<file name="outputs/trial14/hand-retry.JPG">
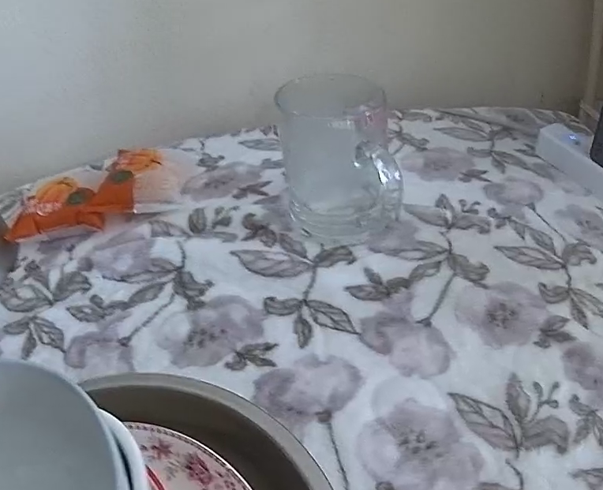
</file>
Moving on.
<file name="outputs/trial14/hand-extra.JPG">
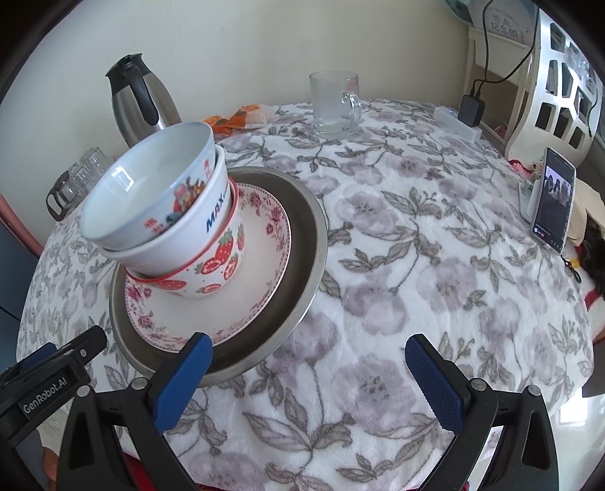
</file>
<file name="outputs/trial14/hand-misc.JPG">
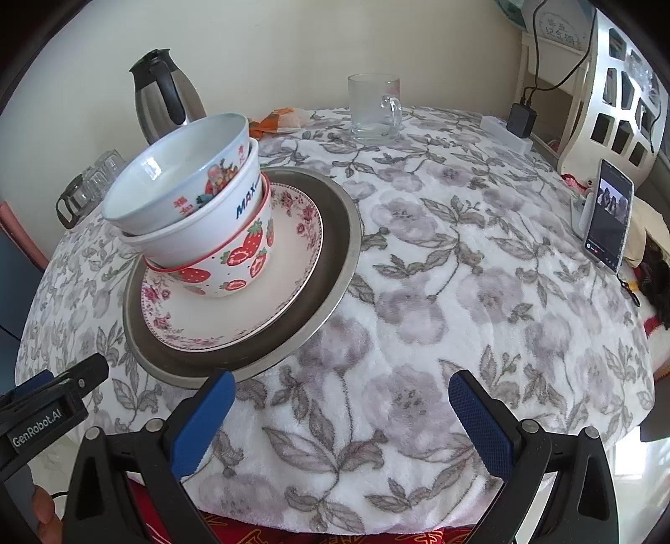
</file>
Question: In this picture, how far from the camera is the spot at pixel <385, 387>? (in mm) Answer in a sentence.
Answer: Relative to the camera, the spot at pixel <385, 387> sits at a depth of 188 millimetres.

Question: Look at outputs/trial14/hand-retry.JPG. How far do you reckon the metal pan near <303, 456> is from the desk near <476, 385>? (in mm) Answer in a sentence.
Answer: In the real scene, the metal pan near <303, 456> and the desk near <476, 385> are separated by 142 millimetres, point to point.

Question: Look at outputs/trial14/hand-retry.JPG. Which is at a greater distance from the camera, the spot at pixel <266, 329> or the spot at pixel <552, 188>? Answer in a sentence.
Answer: Measured from the camera, the farther of the spot at pixel <266, 329> and the spot at pixel <552, 188> is the spot at pixel <552, 188>.

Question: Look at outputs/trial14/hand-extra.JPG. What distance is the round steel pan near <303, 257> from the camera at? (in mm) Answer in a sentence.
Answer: The range from the camera to the round steel pan near <303, 257> is 176 millimetres.

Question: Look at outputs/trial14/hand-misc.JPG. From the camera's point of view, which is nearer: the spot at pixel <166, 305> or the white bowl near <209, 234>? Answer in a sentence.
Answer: Between the spot at pixel <166, 305> and the white bowl near <209, 234>, the one closer to the camera is the white bowl near <209, 234>.

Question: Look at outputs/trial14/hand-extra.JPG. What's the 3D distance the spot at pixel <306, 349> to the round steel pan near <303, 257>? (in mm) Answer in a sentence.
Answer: The spot at pixel <306, 349> and the round steel pan near <303, 257> are 83 millimetres apart.

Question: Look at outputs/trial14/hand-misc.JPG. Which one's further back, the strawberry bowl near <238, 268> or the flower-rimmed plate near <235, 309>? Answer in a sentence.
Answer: Comparing the strawberry bowl near <238, 268> with the flower-rimmed plate near <235, 309>, the object at greater depth is the flower-rimmed plate.

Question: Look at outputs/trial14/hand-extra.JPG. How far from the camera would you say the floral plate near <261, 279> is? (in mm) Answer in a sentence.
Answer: The camera is separated from the floral plate near <261, 279> by 195 millimetres.

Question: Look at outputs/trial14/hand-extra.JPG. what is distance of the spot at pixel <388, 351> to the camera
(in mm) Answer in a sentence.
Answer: The camera sees the spot at pixel <388, 351> at a depth of 186 millimetres.

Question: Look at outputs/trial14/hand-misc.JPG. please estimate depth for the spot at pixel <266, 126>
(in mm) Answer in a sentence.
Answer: The distance between the lens and the spot at pixel <266, 126> is 394 millimetres.

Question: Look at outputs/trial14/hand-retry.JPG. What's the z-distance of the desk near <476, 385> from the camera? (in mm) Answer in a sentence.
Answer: The desk near <476, 385> has a depth from the camera of 287 millimetres.

